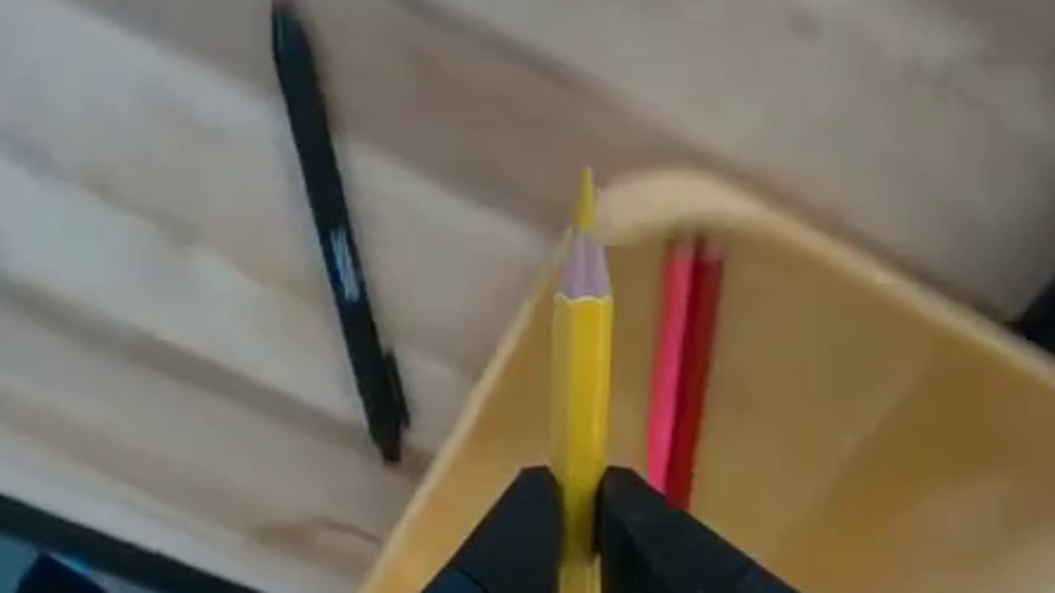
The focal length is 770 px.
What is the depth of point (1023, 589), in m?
0.19
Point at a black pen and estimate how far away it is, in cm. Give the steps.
Location: (379, 383)
Endpoints: (276, 1), (399, 460)
Apparent size = sqrt((399 - 276)^2 + (460 - 1)^2) = 475 px
Real size ≈ 14.5 cm
Distance = focal length * real size / apparent size = 770 * 14.5 / 475 = 23.5 cm
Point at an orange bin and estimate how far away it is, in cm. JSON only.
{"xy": [926, 466], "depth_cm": 22.7}
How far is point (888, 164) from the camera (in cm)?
21.1
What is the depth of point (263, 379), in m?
0.26
